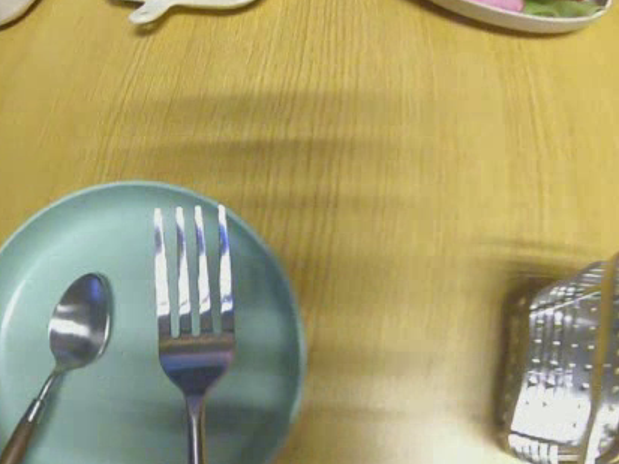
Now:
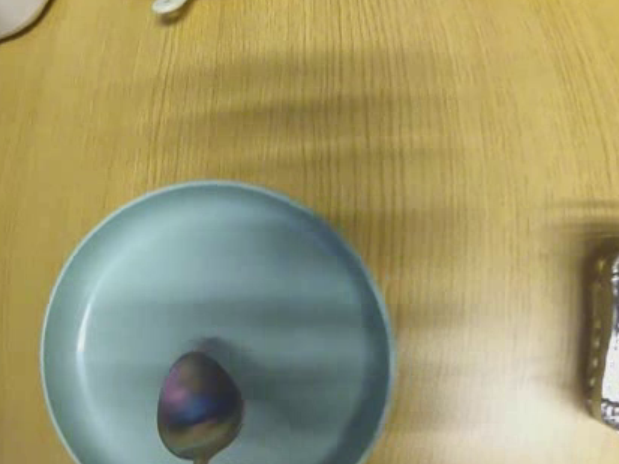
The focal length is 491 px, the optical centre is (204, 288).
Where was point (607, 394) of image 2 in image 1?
[518, 427]
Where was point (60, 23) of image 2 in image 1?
[42, 21]
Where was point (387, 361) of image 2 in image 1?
[298, 374]
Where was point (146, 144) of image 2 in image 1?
[98, 145]
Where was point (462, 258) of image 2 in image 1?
[383, 281]
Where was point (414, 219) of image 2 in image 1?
[341, 242]
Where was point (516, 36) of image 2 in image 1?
[472, 80]
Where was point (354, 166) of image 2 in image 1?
[291, 186]
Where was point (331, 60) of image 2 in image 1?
[289, 85]
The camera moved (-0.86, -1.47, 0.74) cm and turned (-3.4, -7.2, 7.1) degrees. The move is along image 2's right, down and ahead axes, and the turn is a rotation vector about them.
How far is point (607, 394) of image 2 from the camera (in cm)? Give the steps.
In image 1: (518, 427)
Lens distortion: too large to triangulate
Depth ≈ 16.2 cm
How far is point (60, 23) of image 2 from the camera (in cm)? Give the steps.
In image 1: (42, 21)
Lens distortion: too large to triangulate
Depth ≈ 38.0 cm
